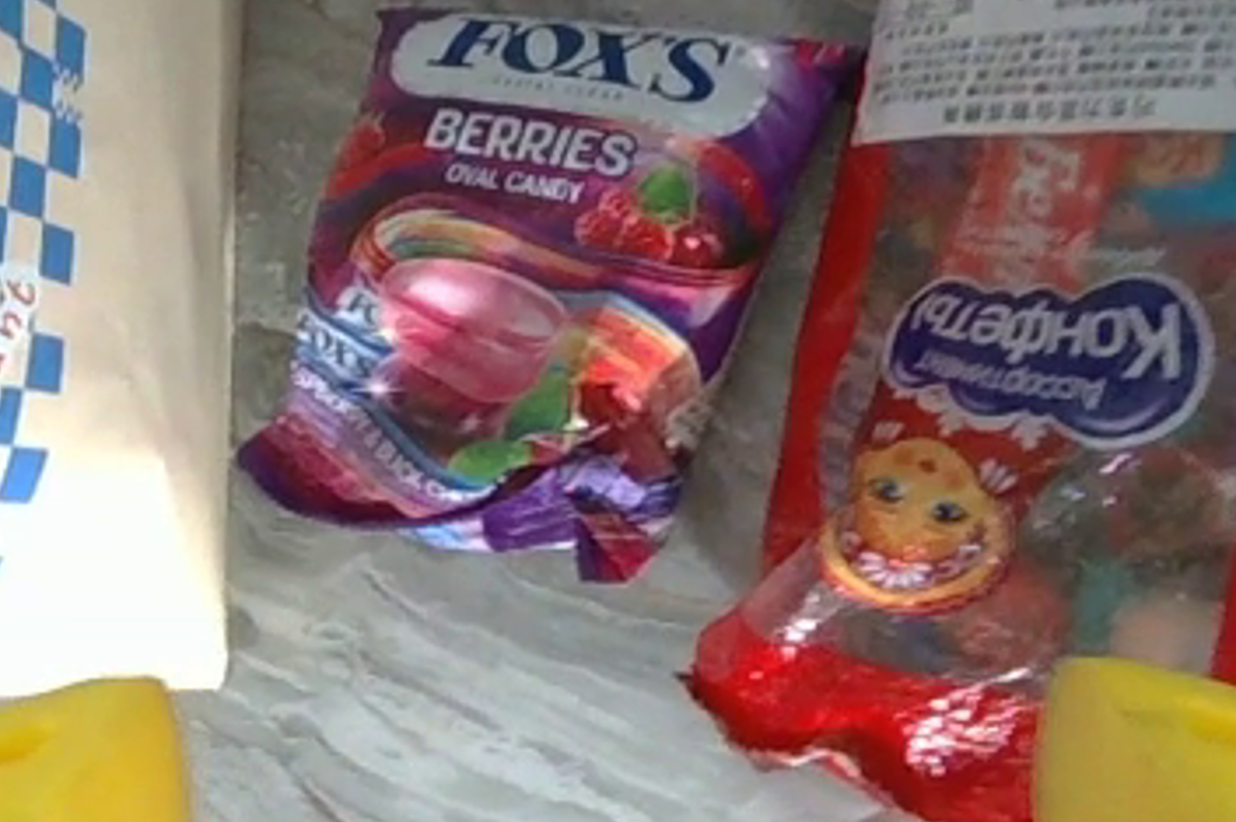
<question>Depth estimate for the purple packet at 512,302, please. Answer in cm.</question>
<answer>31.3 cm</answer>
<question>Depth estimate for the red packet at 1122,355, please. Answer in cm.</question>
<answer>25.3 cm</answer>
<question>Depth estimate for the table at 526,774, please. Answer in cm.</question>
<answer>33.4 cm</answer>
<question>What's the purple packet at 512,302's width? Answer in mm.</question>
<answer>106 mm</answer>
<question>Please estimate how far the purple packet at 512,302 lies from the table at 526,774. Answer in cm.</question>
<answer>11.9 cm</answer>
